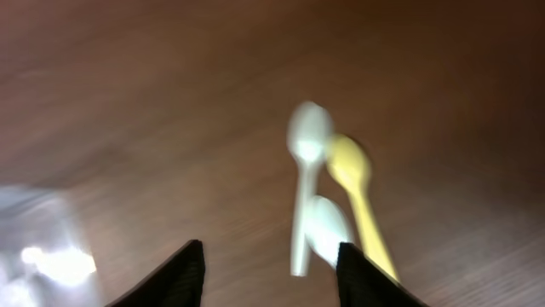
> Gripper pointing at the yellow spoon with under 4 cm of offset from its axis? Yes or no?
No.
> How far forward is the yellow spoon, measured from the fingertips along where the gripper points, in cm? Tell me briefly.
Roughly 17.0 cm.
